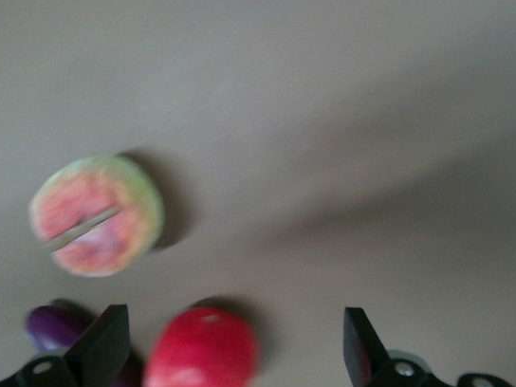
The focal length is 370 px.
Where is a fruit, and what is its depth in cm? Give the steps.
Position in the image: (96, 213)
Opposite edges: (49, 249), (148, 178)
Size in pixels = sqrt((148 - 49)^2 + (249 - 178)^2) = 122 px
Real size ≈ 7.2 cm
Distance from the camera = focal length * real size / size in pixels = 370 * 7.2 / 122 = 21.8 cm
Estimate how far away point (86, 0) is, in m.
0.251
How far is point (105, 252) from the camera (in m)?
0.224
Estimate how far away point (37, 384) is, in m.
0.099
